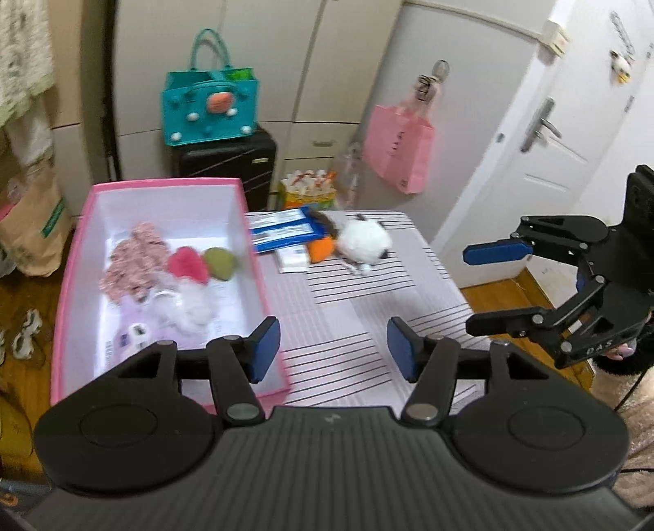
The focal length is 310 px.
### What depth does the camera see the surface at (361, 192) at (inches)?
About 55.0 in.

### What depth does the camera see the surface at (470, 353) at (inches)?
About 3.6 in.

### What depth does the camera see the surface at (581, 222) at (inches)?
About 7.4 in.

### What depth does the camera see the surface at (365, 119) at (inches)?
About 50.6 in.

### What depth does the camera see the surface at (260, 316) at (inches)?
About 11.2 in.

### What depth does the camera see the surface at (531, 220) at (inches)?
About 8.4 in.

